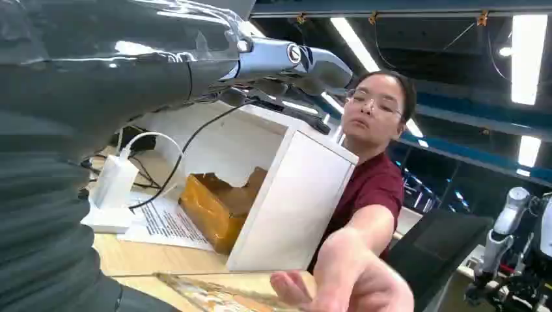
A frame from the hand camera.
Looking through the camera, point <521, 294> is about 1.954m away.
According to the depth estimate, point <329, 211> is 0.563m from the camera.
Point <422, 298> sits 0.702m from the camera.
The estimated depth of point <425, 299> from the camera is 0.702m.
